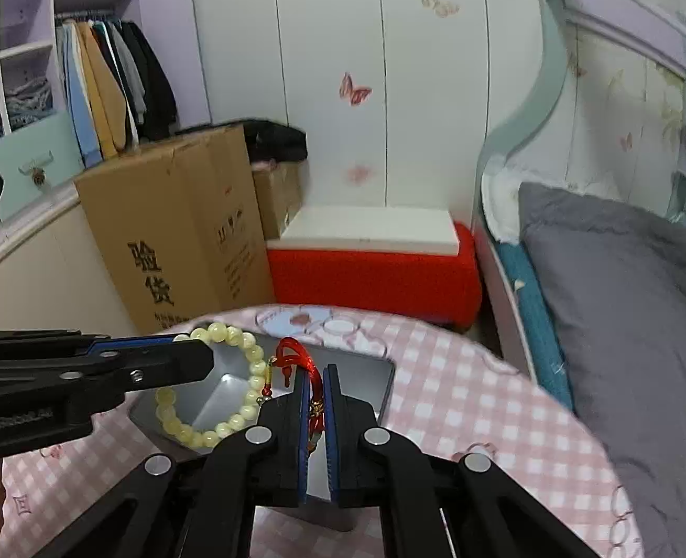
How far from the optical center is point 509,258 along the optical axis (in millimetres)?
902

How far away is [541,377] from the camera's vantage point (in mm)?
560

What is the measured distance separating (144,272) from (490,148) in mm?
1264

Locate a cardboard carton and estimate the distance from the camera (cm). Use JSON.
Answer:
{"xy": [178, 244], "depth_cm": 72.8}

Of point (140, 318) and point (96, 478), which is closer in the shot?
point (96, 478)

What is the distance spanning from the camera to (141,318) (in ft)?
3.118

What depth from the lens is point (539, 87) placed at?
89.4 cm

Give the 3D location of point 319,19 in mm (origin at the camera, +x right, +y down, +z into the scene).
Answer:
(-58, -965, 917)

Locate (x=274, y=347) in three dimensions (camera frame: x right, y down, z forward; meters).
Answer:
(-0.044, 0.045, 0.205)

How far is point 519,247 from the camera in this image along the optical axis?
3.009ft

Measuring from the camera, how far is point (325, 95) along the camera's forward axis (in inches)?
43.34

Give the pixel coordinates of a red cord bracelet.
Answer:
(293,357)

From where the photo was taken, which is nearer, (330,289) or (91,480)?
(91,480)

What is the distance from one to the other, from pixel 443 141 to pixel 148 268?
3.656ft

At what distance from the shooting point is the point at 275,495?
6.1 cm

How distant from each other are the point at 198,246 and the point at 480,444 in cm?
71.9

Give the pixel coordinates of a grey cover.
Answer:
[629, 308]

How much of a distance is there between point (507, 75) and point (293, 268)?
1.100 metres

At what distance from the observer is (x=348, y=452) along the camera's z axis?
0.242 ft

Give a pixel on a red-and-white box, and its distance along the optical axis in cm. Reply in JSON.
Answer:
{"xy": [372, 265], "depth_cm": 108.3}

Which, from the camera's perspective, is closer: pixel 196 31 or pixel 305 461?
pixel 305 461
